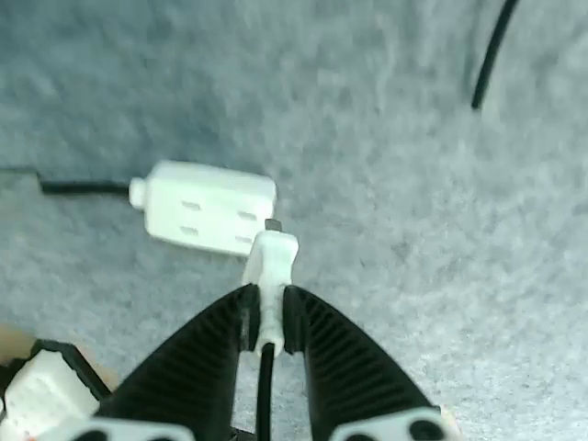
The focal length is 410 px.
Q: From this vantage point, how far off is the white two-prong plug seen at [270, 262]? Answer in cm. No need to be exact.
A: 14 centimeters.
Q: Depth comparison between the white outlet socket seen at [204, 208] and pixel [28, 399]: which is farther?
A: The more distant is pixel [28, 399].
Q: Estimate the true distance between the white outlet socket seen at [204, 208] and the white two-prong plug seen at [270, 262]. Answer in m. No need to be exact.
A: approx 0.04 meters
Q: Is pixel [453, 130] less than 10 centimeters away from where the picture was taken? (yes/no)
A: No
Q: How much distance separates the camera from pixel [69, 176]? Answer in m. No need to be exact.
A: It's about 0.17 meters away.
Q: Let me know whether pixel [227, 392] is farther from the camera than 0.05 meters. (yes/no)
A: Yes
